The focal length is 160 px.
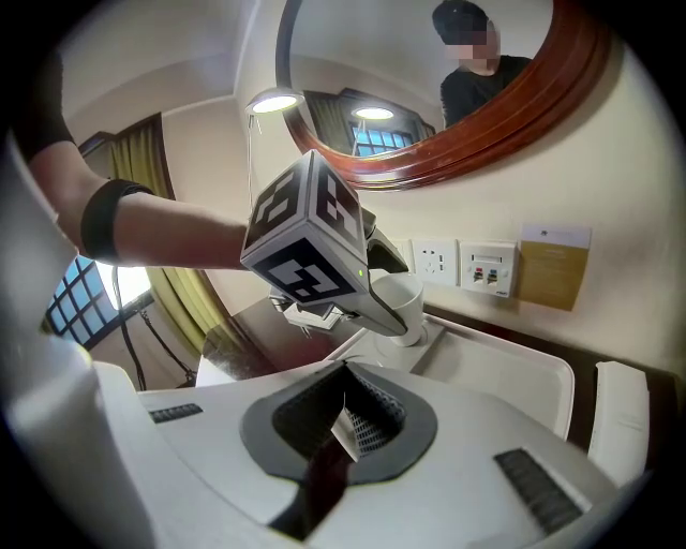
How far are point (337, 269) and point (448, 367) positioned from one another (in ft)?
0.705

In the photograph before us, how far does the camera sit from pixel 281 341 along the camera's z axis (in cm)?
36.8

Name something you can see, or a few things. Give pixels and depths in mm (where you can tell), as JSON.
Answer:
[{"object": "cup", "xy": [413, 305], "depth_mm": 185}, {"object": "tray", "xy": [505, 374]}]

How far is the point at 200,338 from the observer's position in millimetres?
983

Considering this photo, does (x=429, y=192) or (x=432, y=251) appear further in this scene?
(x=432, y=251)

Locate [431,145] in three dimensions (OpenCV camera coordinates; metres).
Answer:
(0.125, -0.192, 0.179)

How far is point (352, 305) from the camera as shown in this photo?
0.135 m

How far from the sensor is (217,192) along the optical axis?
2.797 feet

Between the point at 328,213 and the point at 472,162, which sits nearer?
the point at 328,213

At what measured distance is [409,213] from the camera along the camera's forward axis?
0.947 ft

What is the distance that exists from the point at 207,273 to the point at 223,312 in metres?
0.304

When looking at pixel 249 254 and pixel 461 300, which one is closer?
pixel 249 254

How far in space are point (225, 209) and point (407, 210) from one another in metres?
1.175

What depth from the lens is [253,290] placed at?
111.9cm

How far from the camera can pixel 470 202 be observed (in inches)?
7.62

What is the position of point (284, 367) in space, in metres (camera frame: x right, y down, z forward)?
(-0.121, 0.181, 0.290)

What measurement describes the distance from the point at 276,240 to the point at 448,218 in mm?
272

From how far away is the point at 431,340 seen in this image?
225mm
